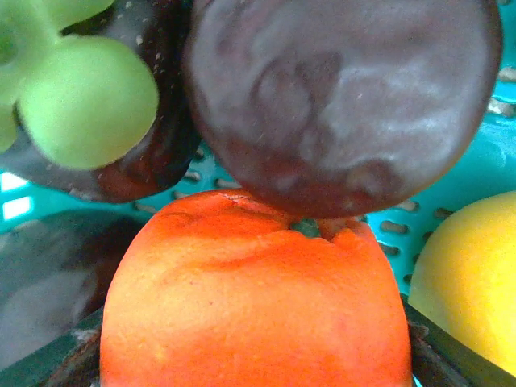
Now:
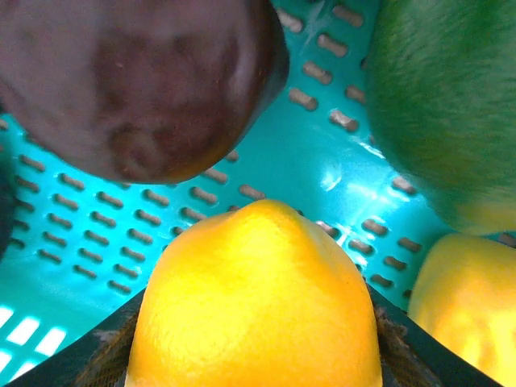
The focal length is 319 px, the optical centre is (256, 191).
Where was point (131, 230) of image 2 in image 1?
hidden
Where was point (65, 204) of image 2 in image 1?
hidden
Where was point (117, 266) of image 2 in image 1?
hidden
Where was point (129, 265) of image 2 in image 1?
hidden
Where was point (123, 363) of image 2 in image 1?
on the gripper
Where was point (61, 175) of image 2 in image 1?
hidden
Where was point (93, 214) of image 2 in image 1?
hidden
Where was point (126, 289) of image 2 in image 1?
hidden
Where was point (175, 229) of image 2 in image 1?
hidden
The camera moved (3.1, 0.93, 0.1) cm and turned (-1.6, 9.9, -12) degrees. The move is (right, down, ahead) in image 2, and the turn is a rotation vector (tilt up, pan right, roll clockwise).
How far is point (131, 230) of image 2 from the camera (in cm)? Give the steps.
Match in image 1: hidden, so can't triangulate
Estimated depth: about 12.2 cm
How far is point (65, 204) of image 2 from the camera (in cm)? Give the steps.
Match in image 1: hidden, so can't triangulate
Estimated depth: about 11.9 cm
